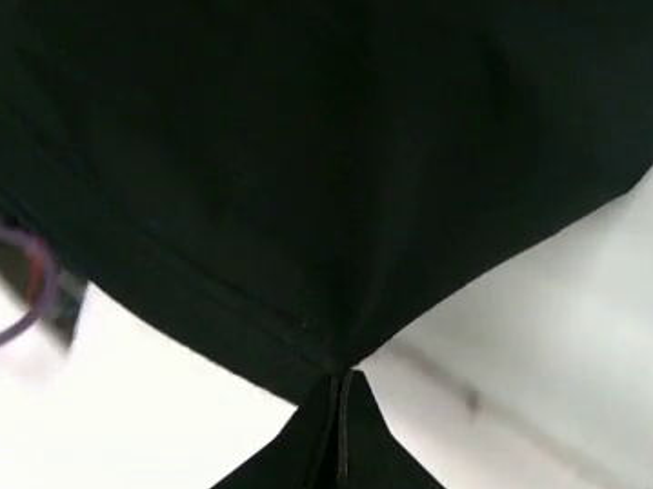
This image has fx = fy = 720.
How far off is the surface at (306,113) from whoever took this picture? 284 millimetres
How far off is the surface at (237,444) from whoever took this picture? 382 millimetres
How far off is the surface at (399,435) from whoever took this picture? 323 millimetres
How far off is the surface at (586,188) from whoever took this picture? 274 millimetres
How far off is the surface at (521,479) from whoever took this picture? 286 millimetres
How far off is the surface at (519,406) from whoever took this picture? 293 millimetres
